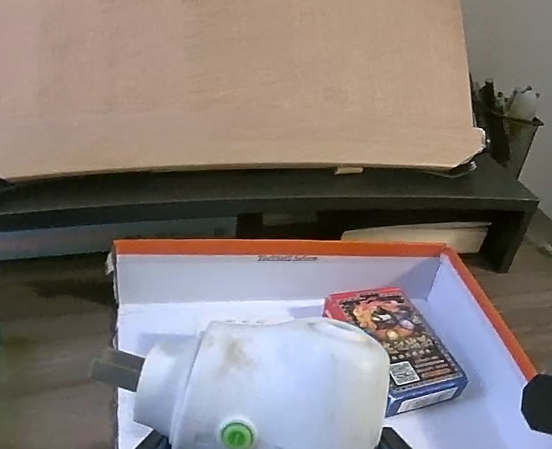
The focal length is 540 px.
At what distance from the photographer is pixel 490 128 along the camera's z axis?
0.55 meters

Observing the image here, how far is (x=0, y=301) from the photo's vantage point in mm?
332

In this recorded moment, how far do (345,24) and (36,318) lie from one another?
30.0 cm

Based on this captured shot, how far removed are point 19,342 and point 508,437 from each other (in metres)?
0.30

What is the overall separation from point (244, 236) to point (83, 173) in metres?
0.15

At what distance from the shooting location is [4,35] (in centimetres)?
31.2

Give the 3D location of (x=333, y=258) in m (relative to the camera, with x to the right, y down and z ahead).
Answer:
(0.038, 0.022, 0.357)

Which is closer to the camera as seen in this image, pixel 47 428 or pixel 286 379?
pixel 286 379

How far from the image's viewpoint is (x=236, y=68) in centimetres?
36.1

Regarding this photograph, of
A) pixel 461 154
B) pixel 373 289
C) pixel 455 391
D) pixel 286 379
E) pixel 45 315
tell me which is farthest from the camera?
pixel 461 154

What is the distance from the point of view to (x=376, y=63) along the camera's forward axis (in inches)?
15.63

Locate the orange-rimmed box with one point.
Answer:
[510, 328]

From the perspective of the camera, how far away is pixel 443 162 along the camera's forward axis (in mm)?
395

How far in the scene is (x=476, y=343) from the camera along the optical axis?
0.33 m

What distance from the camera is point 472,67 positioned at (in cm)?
59.2

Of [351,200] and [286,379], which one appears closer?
[286,379]

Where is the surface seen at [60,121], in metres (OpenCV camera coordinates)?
(-0.132, -0.067, 0.314)

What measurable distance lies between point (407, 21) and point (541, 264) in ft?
0.84
